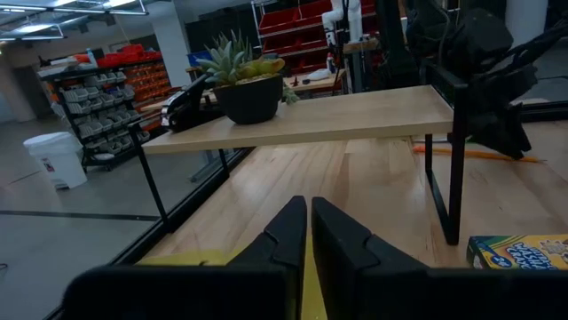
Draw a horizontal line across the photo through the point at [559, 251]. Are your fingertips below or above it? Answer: above
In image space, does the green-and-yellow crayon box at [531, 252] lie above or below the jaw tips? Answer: below
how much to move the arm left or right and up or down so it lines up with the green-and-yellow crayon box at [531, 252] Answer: right 9 inches and down 5 inches
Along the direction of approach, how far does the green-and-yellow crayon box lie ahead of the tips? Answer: 5 inches
